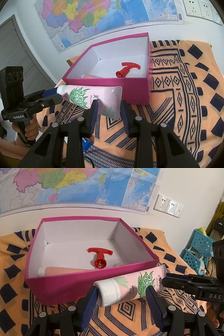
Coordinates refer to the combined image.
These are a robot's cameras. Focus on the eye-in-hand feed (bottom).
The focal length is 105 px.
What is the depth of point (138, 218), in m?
0.473
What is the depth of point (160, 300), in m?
0.084
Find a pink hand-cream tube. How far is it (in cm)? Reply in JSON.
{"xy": [130, 286], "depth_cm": 12.8}
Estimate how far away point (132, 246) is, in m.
0.337
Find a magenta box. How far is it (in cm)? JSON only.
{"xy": [67, 287], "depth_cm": 16.3}
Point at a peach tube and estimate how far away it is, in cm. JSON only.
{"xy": [61, 271], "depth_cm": 21.4}
